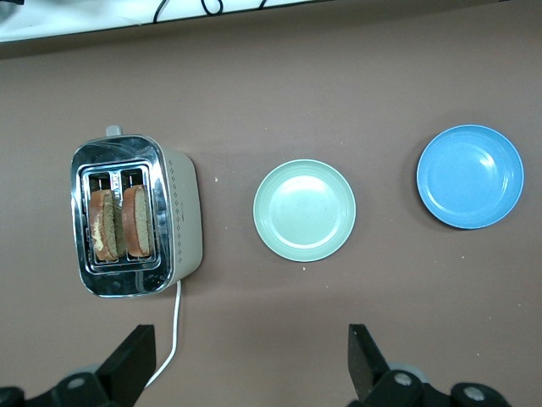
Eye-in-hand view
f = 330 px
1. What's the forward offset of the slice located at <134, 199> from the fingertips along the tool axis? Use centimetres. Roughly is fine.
Around 30 cm to go.
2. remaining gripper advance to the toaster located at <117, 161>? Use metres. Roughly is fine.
0.34 m more.
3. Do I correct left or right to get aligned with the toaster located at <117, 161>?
Left, that's it.
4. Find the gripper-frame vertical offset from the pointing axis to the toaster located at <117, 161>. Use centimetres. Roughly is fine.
Shift 10 cm up.
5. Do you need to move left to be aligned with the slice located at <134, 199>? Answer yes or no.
Yes
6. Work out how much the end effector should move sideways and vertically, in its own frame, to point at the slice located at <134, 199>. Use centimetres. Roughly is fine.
Go 19 cm left and 5 cm up.
